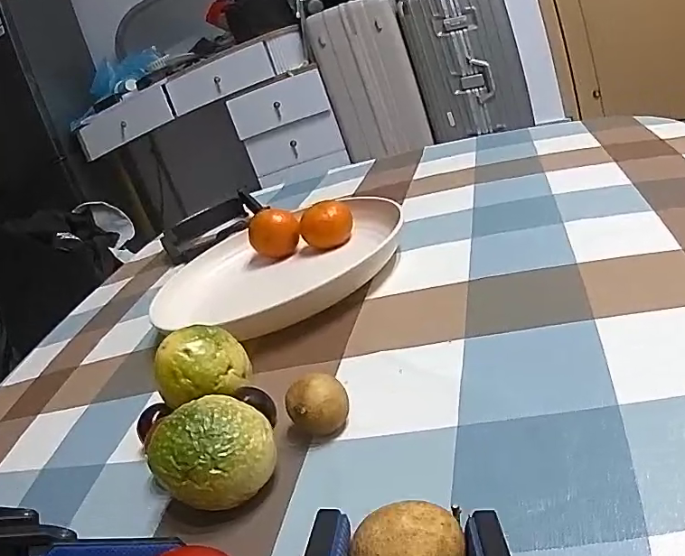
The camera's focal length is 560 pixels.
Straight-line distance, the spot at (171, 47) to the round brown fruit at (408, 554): 272.6 cm.
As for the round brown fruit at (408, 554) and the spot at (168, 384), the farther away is the spot at (168, 384).
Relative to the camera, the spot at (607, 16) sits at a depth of 222.6 cm.
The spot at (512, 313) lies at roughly 29.5 cm from the camera.
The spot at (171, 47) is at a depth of 241.1 cm.
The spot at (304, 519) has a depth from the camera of 20.7 cm.
